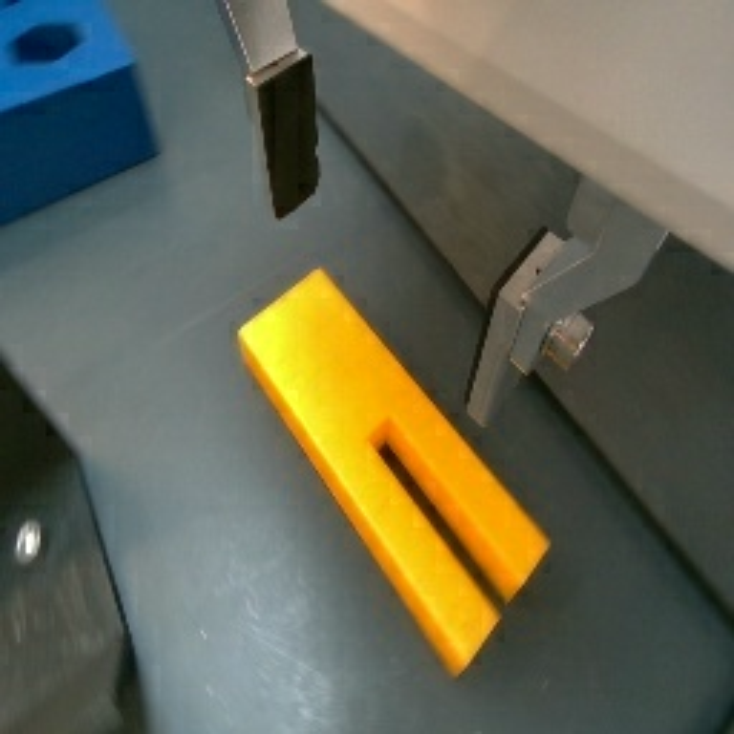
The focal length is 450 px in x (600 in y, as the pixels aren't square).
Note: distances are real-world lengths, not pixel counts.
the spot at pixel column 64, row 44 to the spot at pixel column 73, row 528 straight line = 25.5 cm
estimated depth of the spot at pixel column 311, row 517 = 20.2 cm
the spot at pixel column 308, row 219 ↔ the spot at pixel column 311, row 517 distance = 15.0 cm
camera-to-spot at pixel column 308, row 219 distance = 28.8 cm
